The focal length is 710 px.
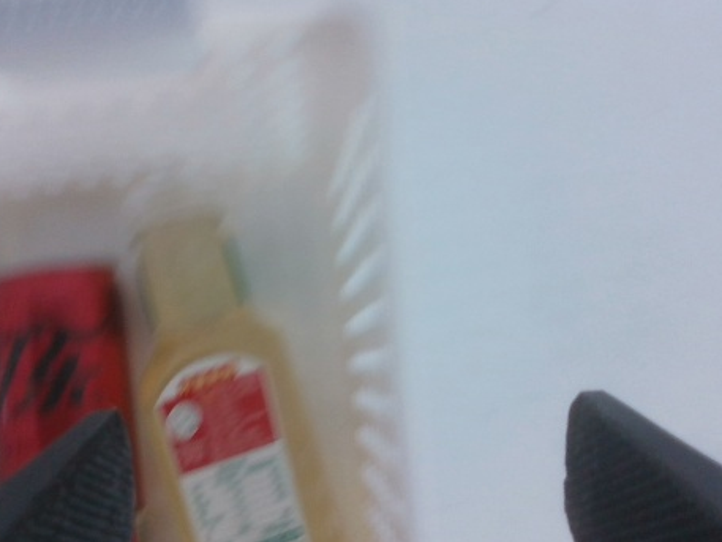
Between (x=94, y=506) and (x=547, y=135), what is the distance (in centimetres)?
30.9

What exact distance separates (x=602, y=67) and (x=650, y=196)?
7.0 cm

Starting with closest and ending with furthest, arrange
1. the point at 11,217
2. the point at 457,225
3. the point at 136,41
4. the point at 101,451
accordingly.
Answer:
1. the point at 101,451
2. the point at 136,41
3. the point at 11,217
4. the point at 457,225

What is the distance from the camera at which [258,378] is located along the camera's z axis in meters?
0.261

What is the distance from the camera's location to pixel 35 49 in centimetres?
23.8

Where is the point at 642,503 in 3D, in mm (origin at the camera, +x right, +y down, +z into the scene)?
(37, 30, 95)

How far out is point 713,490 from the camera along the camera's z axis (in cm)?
8.5

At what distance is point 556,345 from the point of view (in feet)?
1.135

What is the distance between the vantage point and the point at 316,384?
337 mm

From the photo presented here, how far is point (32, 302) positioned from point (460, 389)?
0.630ft

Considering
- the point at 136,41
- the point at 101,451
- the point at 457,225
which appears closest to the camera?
the point at 101,451

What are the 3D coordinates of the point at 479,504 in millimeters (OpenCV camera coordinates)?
(55, 109, 333)

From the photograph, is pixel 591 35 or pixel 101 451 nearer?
pixel 101 451

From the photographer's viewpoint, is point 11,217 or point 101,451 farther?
point 11,217

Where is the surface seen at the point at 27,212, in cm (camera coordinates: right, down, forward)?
(-15.2, -2.7, 32.3)

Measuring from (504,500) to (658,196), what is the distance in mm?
165

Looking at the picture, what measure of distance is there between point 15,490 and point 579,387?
29.6 centimetres

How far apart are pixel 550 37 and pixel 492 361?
0.547 ft

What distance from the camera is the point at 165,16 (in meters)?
0.229

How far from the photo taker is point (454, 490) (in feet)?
1.096

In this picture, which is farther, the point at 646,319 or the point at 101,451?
the point at 646,319

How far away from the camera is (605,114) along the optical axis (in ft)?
1.191

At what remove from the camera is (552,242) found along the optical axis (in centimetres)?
35.3
